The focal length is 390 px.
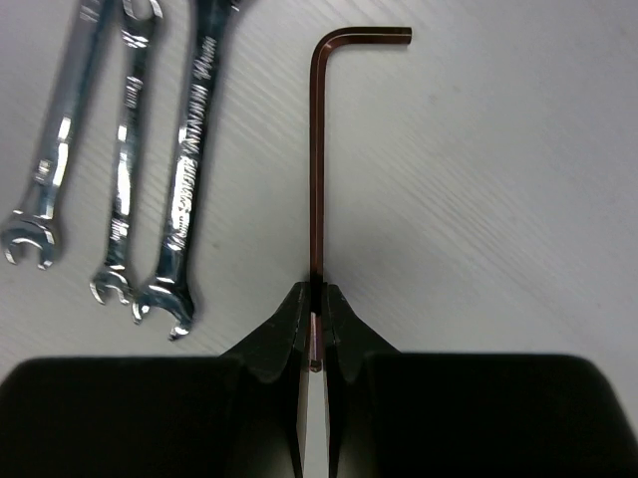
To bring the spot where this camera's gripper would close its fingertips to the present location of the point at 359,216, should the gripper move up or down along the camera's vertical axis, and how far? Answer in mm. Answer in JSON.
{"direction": "up", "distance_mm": 28}

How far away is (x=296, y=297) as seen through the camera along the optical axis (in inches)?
4.91

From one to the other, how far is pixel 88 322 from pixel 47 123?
76mm

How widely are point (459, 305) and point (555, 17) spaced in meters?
0.10

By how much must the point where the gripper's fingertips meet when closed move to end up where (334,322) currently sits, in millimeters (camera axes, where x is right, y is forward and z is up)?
(5, -47, -1)

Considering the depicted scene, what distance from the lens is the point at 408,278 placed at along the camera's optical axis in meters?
0.15

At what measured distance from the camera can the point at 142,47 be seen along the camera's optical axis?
0.12m

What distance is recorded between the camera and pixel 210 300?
0.498 feet

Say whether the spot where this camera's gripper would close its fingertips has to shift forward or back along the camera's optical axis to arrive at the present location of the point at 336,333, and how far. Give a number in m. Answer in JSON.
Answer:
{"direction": "back", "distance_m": 0.055}

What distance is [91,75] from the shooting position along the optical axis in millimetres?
125

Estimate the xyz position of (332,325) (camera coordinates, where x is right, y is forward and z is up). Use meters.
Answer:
(0.004, 0.100, -0.022)

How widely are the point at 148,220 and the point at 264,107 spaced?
5.8cm

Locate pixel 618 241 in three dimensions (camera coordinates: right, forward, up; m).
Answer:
(0.113, 0.145, -0.002)

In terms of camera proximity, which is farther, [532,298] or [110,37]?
[532,298]

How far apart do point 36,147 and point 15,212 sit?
2.6cm

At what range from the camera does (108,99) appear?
0.13m

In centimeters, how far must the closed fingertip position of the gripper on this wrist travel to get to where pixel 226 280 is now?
3.4

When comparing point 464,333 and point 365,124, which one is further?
point 464,333

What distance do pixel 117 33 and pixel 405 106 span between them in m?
0.10

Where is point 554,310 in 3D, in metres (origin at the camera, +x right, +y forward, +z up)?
(0.095, 0.154, -0.029)

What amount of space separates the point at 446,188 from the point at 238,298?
87 mm

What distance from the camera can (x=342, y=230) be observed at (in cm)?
14.3

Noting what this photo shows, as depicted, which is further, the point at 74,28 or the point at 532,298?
the point at 532,298

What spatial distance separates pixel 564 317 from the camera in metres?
0.15

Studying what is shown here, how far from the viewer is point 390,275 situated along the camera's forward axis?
149mm
